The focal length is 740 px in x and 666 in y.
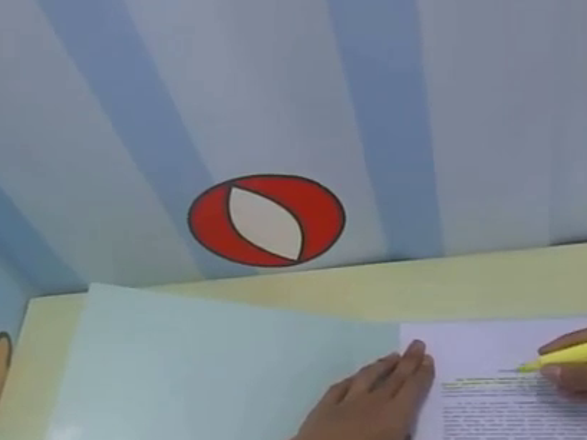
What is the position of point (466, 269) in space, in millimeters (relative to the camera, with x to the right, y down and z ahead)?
(165, 53, 703)

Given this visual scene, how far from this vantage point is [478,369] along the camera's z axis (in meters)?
0.626

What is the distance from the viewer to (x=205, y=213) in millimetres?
663

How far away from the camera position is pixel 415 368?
2.030ft

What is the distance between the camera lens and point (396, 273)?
707mm

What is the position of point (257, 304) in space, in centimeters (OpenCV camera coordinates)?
(-3.2, 8.6, 67.1)

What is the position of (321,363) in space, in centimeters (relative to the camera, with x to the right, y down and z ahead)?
(2.4, 13.7, 63.1)

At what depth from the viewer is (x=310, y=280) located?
709mm

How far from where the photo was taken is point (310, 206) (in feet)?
2.172

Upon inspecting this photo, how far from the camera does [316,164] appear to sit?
2.013 ft

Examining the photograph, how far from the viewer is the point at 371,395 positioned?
573 mm

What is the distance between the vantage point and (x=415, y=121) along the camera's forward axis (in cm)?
56.9
